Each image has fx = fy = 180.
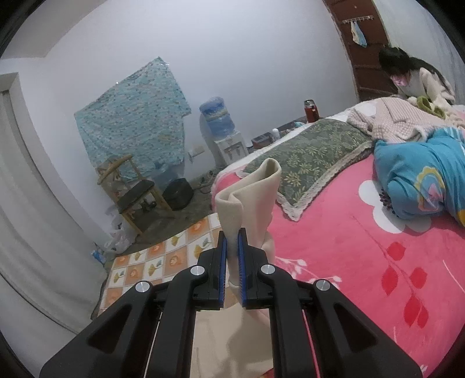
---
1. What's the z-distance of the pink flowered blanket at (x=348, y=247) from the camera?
12.1 inches
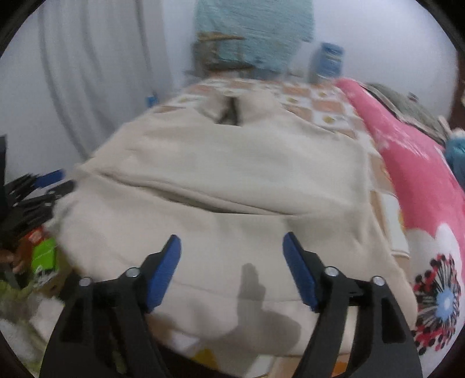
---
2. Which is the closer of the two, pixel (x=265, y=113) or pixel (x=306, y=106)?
Pixel (x=265, y=113)
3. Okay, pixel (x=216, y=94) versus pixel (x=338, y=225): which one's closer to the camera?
Pixel (x=338, y=225)
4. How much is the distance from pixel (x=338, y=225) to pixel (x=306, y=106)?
15.6 inches
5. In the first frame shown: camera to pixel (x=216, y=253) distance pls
3.8 inches
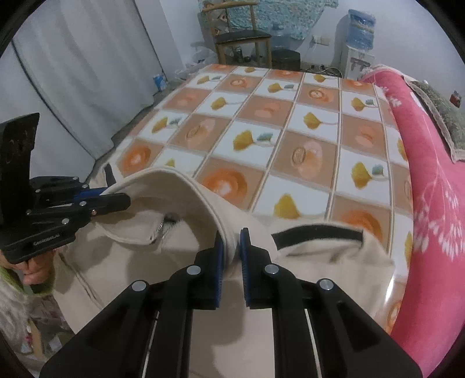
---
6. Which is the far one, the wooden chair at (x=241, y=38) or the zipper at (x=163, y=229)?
The wooden chair
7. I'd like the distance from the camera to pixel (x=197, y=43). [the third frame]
53.5 inches
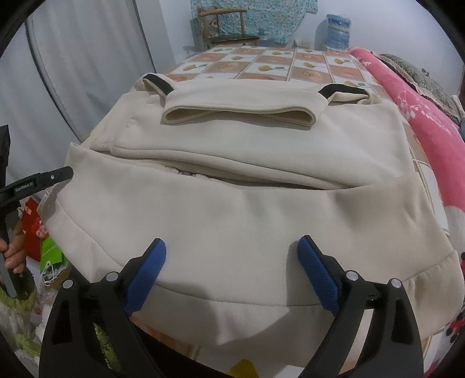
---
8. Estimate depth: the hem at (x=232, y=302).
3.7 inches
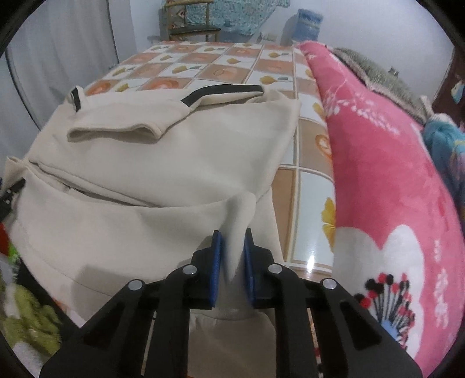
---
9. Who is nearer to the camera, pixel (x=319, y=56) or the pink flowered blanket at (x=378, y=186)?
The pink flowered blanket at (x=378, y=186)
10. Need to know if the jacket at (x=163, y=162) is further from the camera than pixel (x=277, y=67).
Nope
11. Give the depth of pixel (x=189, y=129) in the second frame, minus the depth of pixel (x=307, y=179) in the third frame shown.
2.1 inches
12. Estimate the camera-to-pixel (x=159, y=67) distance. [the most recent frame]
13.7 inches
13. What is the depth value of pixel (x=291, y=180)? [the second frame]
8.0 inches
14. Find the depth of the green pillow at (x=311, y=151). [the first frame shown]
20.6 inches
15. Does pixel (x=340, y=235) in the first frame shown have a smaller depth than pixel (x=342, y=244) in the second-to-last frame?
Nope
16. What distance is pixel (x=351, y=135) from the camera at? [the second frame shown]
11.6 inches
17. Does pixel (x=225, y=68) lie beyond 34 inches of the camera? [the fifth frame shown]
Nope
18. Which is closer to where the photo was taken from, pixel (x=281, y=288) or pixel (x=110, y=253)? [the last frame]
Pixel (x=281, y=288)
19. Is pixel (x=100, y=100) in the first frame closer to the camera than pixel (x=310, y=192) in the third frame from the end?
Nope
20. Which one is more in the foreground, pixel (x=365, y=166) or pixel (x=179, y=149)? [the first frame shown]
Pixel (x=365, y=166)
